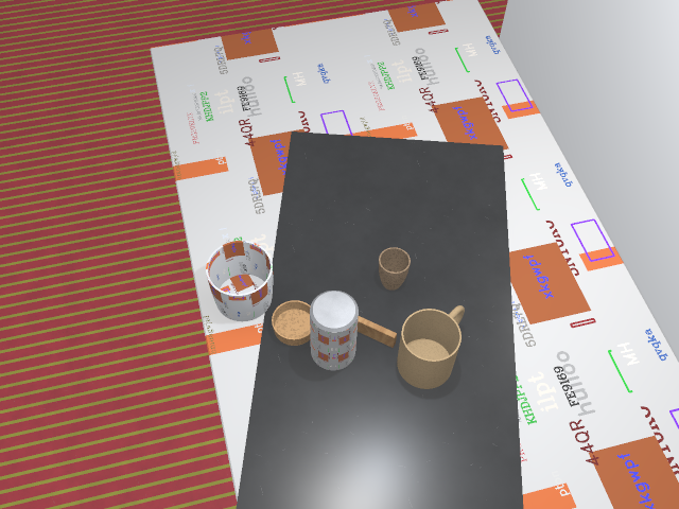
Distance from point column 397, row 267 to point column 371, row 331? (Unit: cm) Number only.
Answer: 12.2
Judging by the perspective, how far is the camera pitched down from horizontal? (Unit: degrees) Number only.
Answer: 56
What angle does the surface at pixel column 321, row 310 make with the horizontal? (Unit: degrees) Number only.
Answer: 0
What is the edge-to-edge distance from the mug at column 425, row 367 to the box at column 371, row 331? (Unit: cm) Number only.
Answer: 1.1
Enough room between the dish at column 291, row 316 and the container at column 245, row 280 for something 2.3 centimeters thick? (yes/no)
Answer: No
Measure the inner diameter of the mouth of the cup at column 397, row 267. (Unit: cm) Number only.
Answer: 4.3
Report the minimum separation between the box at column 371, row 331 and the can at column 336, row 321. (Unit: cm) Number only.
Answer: 1.4
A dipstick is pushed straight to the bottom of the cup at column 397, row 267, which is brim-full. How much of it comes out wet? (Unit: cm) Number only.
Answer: 5.4
